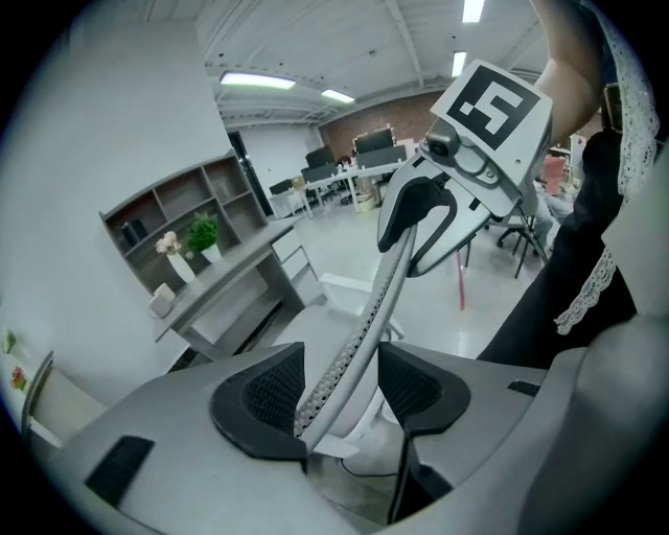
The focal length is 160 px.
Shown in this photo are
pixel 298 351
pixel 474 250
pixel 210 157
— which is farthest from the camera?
pixel 474 250

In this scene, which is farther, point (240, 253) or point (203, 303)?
point (240, 253)

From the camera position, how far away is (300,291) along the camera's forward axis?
1102 mm

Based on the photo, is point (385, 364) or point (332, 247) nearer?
point (385, 364)

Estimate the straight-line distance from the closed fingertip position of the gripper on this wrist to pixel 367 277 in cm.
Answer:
137.1

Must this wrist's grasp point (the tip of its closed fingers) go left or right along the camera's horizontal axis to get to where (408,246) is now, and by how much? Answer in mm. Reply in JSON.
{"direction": "right", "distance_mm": 64}

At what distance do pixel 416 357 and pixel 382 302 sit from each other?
0.048 m

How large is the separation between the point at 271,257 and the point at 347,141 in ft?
18.498

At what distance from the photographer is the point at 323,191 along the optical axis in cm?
394.7

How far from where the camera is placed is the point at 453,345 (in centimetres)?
72.0

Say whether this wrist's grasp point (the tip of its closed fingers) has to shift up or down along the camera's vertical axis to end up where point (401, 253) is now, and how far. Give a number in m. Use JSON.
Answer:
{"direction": "up", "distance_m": 0.067}

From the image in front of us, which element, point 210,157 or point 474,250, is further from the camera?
point 474,250

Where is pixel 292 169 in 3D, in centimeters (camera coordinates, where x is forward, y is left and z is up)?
(425.9, 136.0, 298.1)

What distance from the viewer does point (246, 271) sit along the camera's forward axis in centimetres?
74.1

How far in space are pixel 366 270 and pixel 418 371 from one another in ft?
4.950

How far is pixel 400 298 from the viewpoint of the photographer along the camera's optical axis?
110.6 centimetres

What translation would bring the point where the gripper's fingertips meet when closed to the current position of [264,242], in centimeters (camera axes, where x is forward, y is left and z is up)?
(68.5, 39.2, 18.5)

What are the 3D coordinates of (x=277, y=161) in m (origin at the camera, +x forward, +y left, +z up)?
(3.840, 1.687, 3.026)

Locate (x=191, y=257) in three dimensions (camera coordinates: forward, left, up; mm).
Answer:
(798, 926, 64)

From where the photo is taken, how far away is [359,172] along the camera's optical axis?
240.6 centimetres

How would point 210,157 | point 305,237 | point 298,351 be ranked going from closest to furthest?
point 298,351, point 210,157, point 305,237

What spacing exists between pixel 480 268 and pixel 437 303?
56.1cm

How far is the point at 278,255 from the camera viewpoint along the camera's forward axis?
0.892 metres

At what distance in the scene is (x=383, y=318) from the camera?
100 millimetres

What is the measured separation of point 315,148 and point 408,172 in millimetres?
6324

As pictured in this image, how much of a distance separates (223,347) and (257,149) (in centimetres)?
459.7

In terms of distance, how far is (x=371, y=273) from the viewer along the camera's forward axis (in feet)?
4.852
